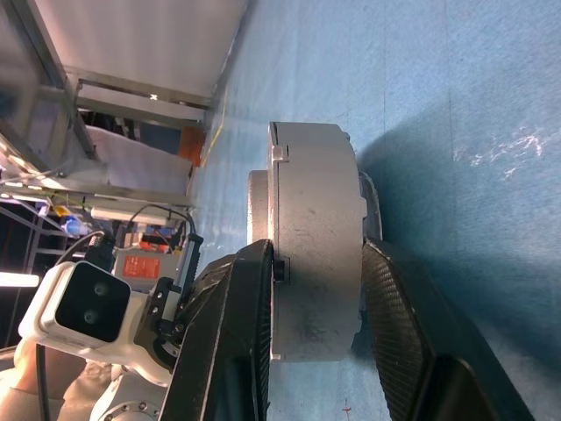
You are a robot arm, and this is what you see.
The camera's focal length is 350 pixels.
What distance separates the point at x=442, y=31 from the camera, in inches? 5.1 in.
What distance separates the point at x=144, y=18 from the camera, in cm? 72.6 cm.
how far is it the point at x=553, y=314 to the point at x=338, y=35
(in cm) 20.2 cm.
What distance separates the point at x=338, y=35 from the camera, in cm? 22.4 cm.
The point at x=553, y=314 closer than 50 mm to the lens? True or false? False.
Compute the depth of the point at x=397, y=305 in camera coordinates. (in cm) 7.1 cm.
